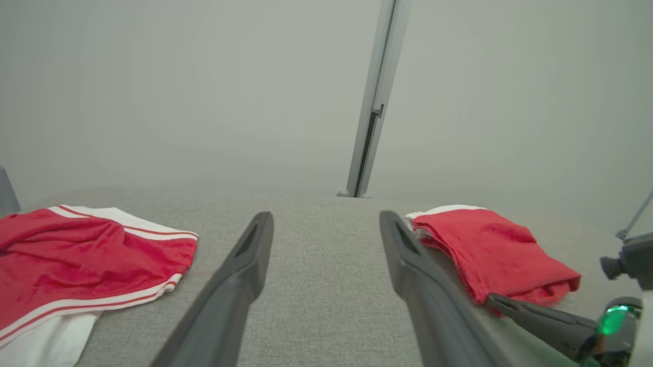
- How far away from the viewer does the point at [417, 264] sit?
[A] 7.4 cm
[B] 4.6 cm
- A
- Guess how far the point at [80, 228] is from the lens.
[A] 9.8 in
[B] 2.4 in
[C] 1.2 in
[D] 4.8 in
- A
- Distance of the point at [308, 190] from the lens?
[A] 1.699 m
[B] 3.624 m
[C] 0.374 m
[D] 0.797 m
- D
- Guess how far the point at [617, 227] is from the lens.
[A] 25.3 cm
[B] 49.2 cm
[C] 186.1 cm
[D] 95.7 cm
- D
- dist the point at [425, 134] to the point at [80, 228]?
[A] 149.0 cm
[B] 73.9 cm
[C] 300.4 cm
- B
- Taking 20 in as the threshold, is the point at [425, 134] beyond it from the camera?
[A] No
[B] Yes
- B
